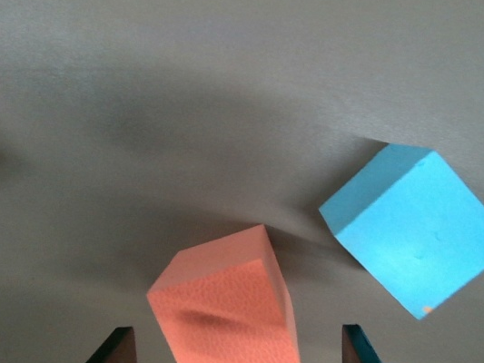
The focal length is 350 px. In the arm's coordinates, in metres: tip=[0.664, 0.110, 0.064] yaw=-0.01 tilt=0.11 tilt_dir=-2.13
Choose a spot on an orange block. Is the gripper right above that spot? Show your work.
Orange block: pixel (225, 316)
Where the gripper would land: (240, 323)
Gap right in the picture ≈ -0.007 m
Gap up in the picture ≈ 0.004 m
Picture right, in the arm's axes = (cos(yaw), sin(yaw)) = (cos(-0.01), sin(-0.01)) = (1.000, -0.010)
Picture up, in the arm's axes = (-sin(yaw), cos(yaw)) = (0.010, 1.000)
Move = gap right × picture right + gap up × picture up = -0.007 × (1.000, -0.010) + 0.004 × (0.010, 1.000) = (-0.007, 0.004) m
Goal = tip + move = (0.664, 0.110) + (-0.007, 0.004) = (0.657, 0.114) m
Length of the move = √((-0.007)² + 0.004²) = 0.008 m
Lined up (within 0.02 m)? 0.008 < 0.02, so yes
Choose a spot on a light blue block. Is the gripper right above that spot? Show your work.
Light blue block: pixel (418, 238)
Where the gripper would land: (240, 323)
Gap right in the picture ≈ 0.084 m
Gap up in the picture ≈ 0.042 m
Picture right, in the arm's axes = (cos(yaw), sin(yaw)) = (cos(-0.01), sin(-0.01)) = (1.000, -0.010)
Picture up, in the arm's axes = (-sin(yaw), cos(yaw)) = (0.010, 1.000)
Move = gap right × picture right + gap up × picture up = 0.084 × (1.000, -0.010) + 0.042 × (0.010, 1.000) = (0.084, 0.041) m
Goal = tip + move = (0.664, 0.110) + (0.084, 0.041) = (0.748, 0.151) m
Length of the move = √(0.084² + 0.041²) = 0.093 m
Lined up (within 0.02 m)? 0.093 ≥ 0.02, so no
